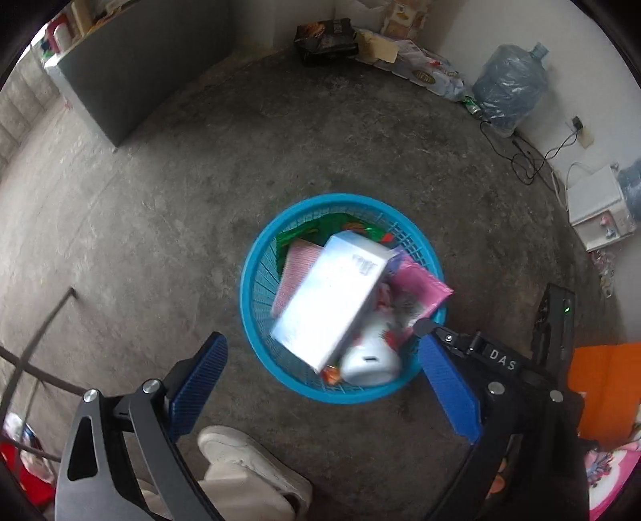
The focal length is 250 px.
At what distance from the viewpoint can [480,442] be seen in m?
0.043

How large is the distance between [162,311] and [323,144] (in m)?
0.531

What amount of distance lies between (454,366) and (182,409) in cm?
10.1

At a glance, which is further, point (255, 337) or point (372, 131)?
point (372, 131)

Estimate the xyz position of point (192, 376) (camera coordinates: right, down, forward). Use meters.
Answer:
(-0.048, 0.040, 0.077)

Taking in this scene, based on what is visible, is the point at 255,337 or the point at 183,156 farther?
the point at 183,156

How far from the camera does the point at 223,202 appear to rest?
1.606ft

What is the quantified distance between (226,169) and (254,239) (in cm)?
19.0

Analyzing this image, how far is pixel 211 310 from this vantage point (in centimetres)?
44.5

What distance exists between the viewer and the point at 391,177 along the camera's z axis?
1.827ft

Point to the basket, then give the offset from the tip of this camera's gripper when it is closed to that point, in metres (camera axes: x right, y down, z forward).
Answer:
(256, 305), offset (-0.075, 0.007, 0.152)

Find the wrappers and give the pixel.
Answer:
[416,289]

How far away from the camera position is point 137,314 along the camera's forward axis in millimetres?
416

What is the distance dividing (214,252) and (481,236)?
66.8cm

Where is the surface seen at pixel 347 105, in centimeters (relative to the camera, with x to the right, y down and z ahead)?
(7.9, -47.5, 59.5)

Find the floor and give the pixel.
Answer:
[160,209]

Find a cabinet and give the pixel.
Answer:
(132, 64)

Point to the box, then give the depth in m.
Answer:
[328, 297], 0.274 m

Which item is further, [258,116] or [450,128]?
[450,128]

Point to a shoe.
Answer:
(248, 453)

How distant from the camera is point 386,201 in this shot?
540mm

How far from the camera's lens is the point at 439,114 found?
653mm

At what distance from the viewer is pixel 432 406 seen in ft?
1.513
